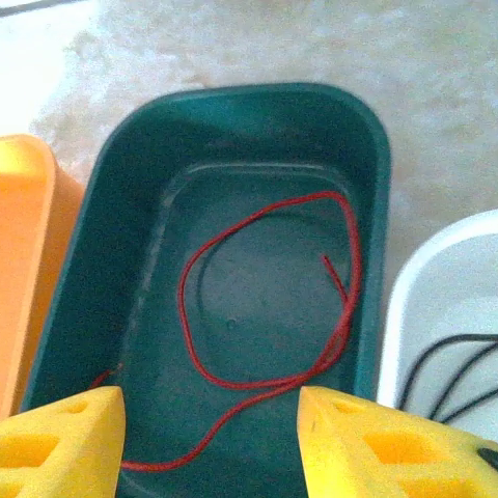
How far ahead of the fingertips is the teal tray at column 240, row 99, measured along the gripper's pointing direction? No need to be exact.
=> Around 17 cm forward.
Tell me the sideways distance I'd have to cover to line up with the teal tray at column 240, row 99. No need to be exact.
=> 2 cm right to line up with the teal tray at column 240, row 99.
